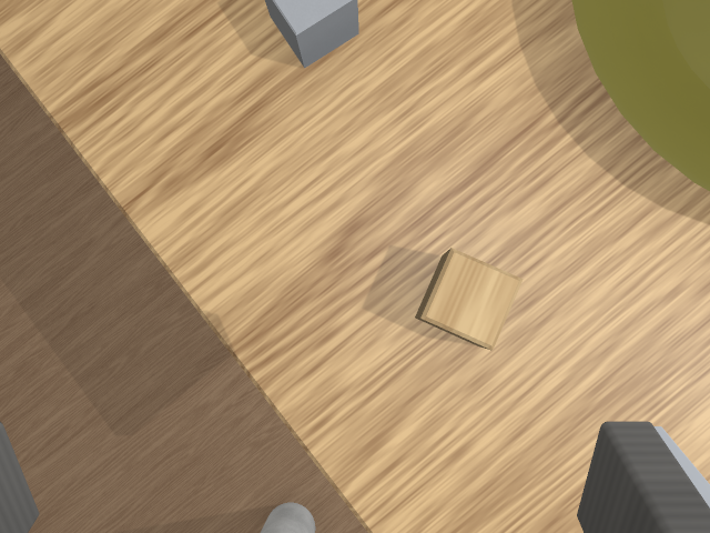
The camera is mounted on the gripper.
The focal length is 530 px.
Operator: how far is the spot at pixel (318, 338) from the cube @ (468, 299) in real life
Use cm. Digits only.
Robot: 6.4
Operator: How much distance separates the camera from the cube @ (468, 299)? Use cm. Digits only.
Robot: 18.5
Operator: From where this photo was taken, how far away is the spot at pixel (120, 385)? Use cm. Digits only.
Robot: 97.9
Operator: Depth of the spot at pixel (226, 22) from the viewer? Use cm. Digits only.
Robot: 22.6
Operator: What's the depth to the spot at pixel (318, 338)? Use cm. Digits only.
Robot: 21.3
